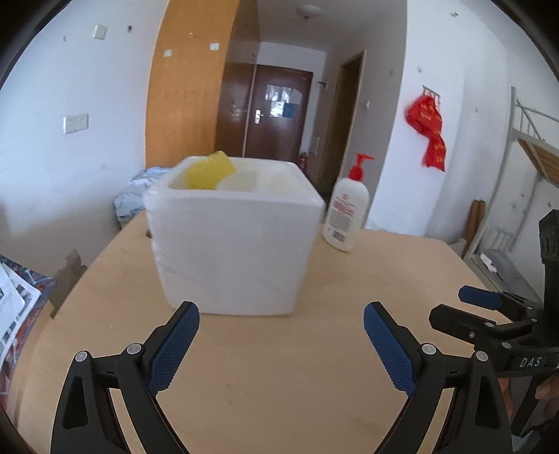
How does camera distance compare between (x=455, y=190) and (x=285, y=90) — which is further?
(x=285, y=90)

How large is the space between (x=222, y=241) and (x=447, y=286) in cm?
48.2

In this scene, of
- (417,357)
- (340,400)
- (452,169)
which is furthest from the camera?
(452,169)

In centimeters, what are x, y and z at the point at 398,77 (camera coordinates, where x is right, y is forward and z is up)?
(89.1, 107.2, 125.9)

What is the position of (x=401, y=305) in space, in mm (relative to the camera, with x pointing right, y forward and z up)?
(207, 316, -105)

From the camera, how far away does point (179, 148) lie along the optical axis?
53.74 inches

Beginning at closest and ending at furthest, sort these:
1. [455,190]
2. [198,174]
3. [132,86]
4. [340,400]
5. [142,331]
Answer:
[340,400], [142,331], [198,174], [132,86], [455,190]

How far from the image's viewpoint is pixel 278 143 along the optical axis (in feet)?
12.011

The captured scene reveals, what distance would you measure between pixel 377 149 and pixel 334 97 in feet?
4.987

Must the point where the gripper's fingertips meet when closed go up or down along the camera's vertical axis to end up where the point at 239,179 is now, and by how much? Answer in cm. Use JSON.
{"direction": "up", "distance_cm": 11.8}

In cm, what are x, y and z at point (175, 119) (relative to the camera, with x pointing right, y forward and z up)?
(-76.3, 123.6, 89.6)

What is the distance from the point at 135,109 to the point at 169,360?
1.644 m

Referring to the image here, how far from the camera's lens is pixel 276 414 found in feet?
0.530

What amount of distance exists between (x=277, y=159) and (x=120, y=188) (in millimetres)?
3148

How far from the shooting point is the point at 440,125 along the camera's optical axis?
3.687ft

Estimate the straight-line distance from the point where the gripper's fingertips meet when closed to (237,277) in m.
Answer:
0.105

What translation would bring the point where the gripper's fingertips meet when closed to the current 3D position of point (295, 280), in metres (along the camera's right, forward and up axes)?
(0.017, 0.110, -0.007)

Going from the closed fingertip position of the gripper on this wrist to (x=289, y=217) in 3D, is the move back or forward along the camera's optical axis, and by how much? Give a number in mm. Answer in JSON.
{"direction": "forward", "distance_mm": 63}

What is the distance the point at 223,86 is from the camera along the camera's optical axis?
1202mm

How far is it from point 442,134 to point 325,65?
2.714 m

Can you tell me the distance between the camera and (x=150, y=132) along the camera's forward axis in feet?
4.107

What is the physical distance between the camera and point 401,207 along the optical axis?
162.7 centimetres

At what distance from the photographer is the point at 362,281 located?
36.1cm

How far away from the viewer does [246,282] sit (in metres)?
0.231

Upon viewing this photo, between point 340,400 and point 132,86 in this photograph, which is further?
point 132,86

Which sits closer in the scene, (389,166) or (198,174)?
(198,174)

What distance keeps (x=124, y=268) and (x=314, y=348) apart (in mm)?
321
